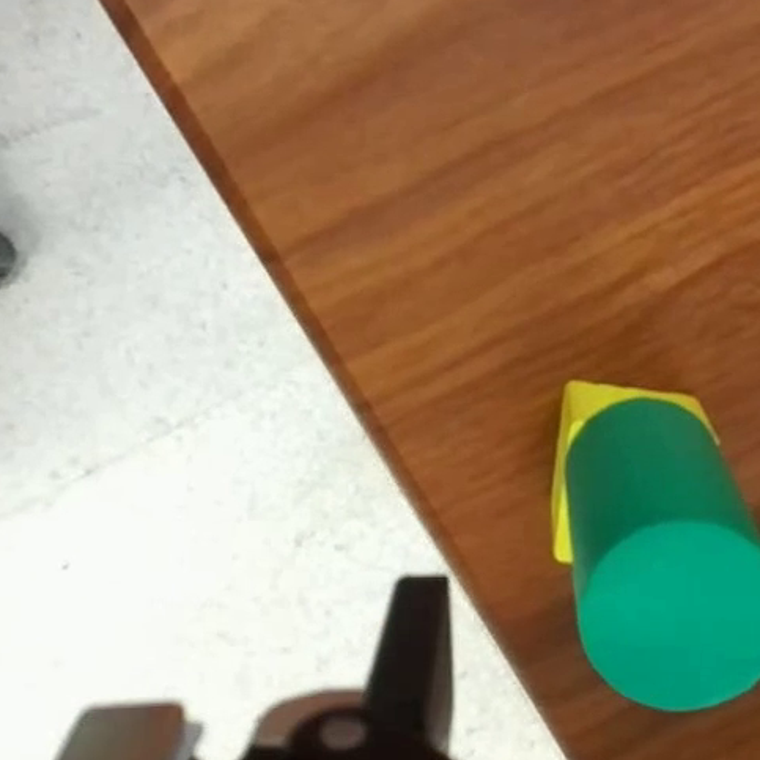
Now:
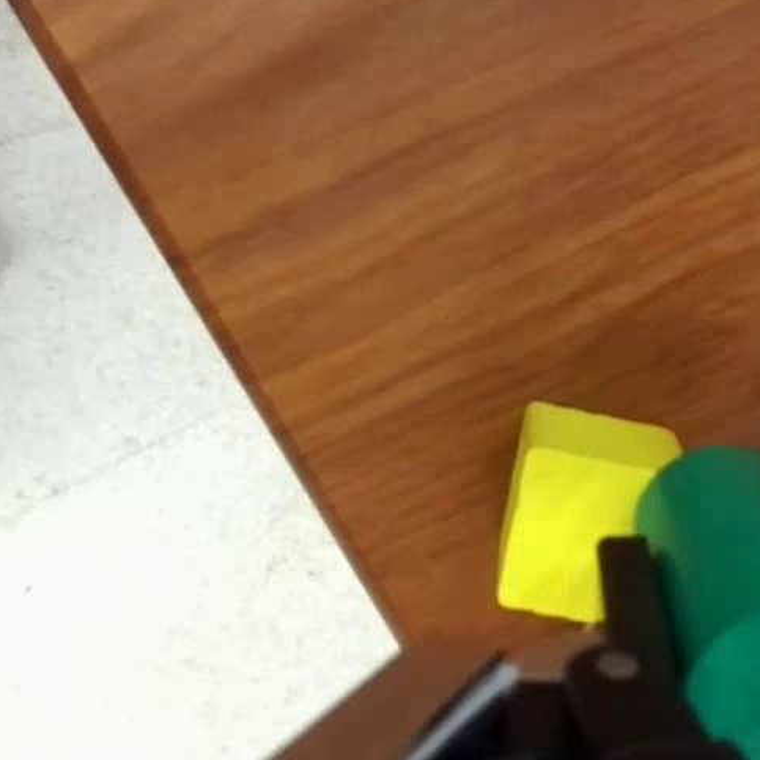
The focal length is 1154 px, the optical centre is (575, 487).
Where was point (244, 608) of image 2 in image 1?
[273, 581]
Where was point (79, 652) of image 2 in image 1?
[115, 626]
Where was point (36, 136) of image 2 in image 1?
[61, 125]
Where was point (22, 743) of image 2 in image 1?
[62, 716]
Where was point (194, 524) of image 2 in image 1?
[223, 501]
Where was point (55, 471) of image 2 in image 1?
[88, 452]
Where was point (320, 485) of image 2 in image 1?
[397, 453]
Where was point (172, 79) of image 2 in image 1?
[266, 97]
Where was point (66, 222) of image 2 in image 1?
[93, 209]
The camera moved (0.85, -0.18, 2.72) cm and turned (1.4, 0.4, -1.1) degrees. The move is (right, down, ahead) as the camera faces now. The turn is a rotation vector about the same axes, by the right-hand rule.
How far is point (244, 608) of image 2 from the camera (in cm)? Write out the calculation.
Match in image 1: (273, 581)
Lens distortion: small
With the camera's turn undone = (273, 581) rotated by (-1.4, -0.4, 1.1) degrees = (262, 604)
Parallax in x = 262 - 244 = 18 px
Pixels from centre = 262 - 575 = -313 px
Depth = (focal length * move right - pixels from centre * move ahead) / parallax = (1154 * 0.85 - (-313) * 2.72) / 18 = (980.9 - (-851.36)) / 18 = 1832.26 / 18 = 101.8 cm
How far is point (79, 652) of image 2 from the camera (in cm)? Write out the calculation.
Match in image 1: (115, 626)
Lens distortion: small
With the camera's turn undone = (115, 626) rotated by (-1.4, -0.4, 1.1) degrees = (101, 646)
Parallax in x = 101 - 79 = 22 px
Pixels from centre = 101 - 575 = -474 px
Depth = (focal length * move right - pixels from centre * move ahead) / parallax = (1154 * 0.85 - (-474) * 2.72) / 22 = (980.9 - (-1289.28)) / 22 = 2270.18 / 22 = 103.2 cm
